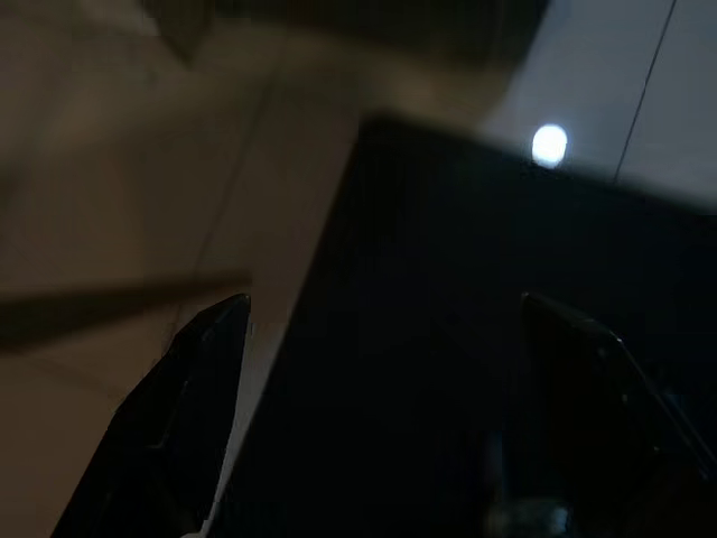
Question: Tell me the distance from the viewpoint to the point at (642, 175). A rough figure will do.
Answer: Roughly 62 cm from the viewpoint.

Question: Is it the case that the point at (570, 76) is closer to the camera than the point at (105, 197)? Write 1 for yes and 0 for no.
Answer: 1

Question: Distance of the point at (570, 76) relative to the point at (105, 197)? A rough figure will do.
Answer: Estimated: 78 cm.

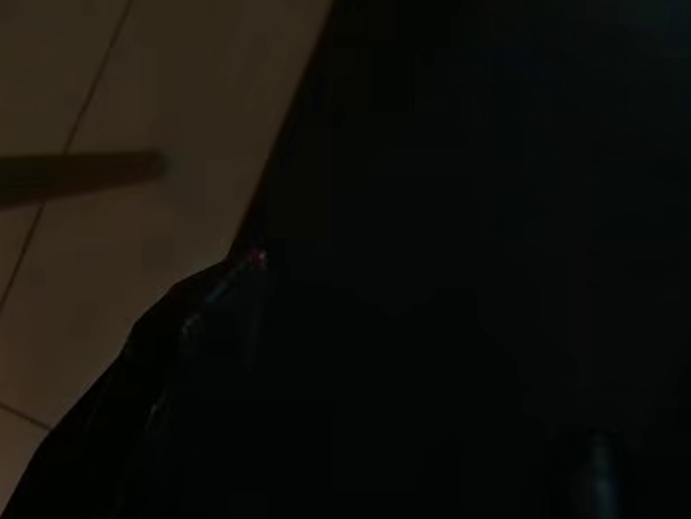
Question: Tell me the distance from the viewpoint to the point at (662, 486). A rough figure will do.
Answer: Roughly 58 cm from the viewpoint.

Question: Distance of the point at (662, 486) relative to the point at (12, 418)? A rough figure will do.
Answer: Estimated: 53 cm.

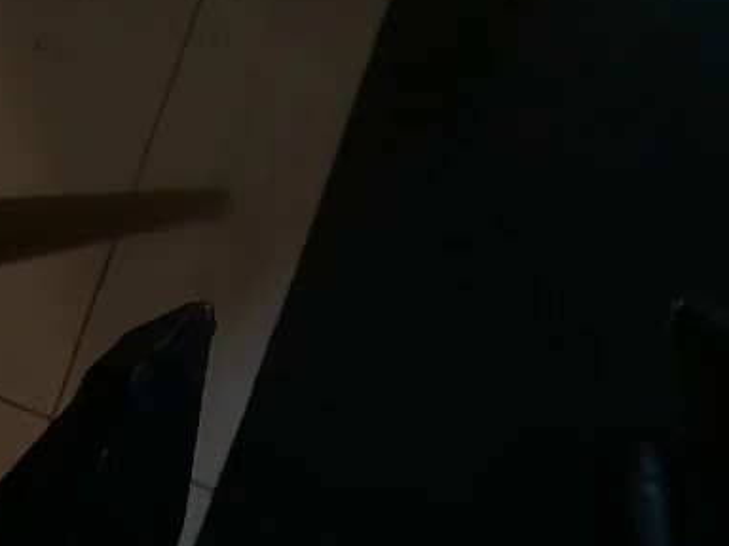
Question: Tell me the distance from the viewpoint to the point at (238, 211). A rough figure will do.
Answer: Roughly 69 cm from the viewpoint.

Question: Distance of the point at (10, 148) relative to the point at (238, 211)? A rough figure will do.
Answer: Estimated: 27 cm.

